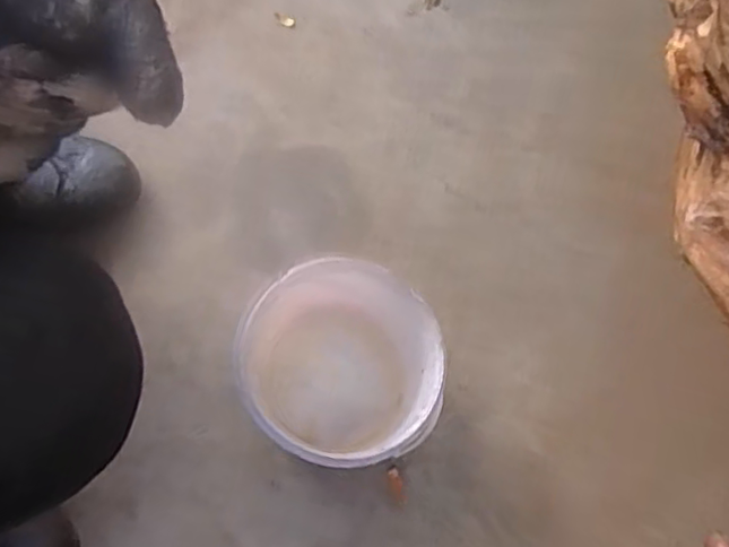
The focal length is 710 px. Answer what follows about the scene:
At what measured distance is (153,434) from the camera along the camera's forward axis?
63.4cm

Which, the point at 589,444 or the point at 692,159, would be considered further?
the point at 589,444

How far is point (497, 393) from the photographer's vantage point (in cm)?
71.6

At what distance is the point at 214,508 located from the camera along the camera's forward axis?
0.68m

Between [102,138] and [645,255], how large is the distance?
57.0cm

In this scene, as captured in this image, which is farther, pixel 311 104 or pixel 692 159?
pixel 311 104

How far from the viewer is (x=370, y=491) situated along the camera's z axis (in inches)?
26.51

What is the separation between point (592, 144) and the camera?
2.572ft

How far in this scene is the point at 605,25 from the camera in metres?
0.81

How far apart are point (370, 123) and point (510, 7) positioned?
0.22 metres

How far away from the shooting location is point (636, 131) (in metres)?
0.78

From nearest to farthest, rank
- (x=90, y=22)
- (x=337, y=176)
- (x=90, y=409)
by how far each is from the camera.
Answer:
(x=90, y=22)
(x=90, y=409)
(x=337, y=176)

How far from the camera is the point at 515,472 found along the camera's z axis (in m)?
0.70

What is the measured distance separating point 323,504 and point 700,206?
42.2 cm

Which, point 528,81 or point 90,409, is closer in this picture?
point 90,409

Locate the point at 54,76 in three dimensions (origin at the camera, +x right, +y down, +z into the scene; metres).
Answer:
(-0.112, -0.072, 0.255)

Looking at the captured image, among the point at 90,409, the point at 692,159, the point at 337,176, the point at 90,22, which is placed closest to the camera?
the point at 90,22

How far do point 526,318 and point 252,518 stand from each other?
335 mm

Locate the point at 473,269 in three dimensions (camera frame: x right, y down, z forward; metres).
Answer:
(0.112, -0.004, 0.744)

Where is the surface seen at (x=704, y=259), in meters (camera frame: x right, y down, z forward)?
(0.211, -0.009, 0.451)

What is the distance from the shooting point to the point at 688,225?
0.45 m

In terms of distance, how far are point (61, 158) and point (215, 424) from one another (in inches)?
11.73

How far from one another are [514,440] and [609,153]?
0.32 metres
